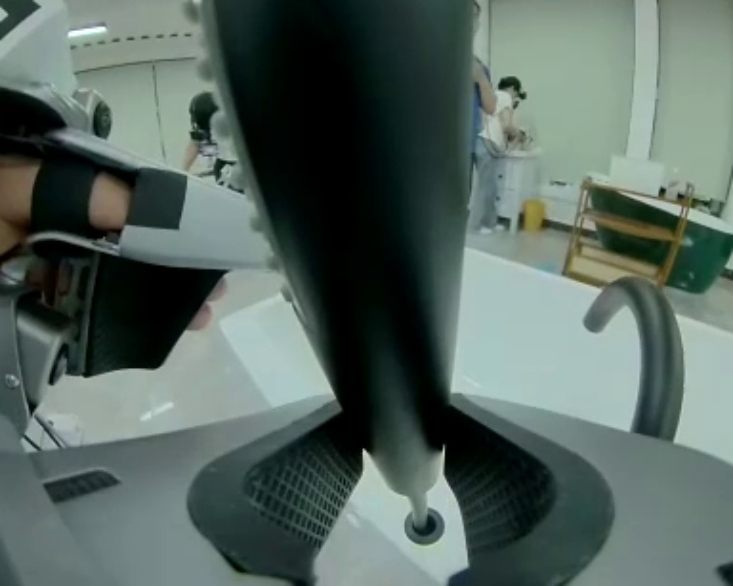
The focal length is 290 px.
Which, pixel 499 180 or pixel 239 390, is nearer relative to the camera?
pixel 239 390

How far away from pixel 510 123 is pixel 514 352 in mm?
2173

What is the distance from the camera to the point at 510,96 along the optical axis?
1.881 meters

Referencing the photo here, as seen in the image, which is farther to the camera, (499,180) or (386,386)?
(499,180)

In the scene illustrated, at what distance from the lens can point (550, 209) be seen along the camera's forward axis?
2.483 m

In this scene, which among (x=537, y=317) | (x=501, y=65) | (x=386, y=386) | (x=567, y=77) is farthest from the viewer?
(x=501, y=65)

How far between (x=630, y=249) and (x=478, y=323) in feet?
5.614

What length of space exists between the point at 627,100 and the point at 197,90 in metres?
5.955

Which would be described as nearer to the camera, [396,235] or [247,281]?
[396,235]

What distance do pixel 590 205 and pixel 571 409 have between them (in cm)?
175.9

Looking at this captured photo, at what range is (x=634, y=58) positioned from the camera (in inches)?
52.34

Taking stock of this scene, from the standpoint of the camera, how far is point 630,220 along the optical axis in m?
1.375

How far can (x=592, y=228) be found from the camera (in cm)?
218.9

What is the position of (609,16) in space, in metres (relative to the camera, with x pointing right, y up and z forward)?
(2.104, 2.432, 1.290)

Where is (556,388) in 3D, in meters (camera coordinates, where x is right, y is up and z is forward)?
(0.525, -0.288, 0.705)

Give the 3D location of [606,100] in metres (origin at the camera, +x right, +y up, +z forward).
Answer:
(2.159, 1.727, 1.720)

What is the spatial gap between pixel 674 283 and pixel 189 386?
3.044m

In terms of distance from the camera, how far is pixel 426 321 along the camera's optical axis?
74 mm

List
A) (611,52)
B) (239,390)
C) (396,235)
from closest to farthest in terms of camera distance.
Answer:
(396,235) → (239,390) → (611,52)

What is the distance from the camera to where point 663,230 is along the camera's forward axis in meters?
1.206

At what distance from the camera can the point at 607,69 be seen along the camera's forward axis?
1.569m

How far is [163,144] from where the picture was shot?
403.3 cm

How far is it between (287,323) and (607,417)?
0.875m
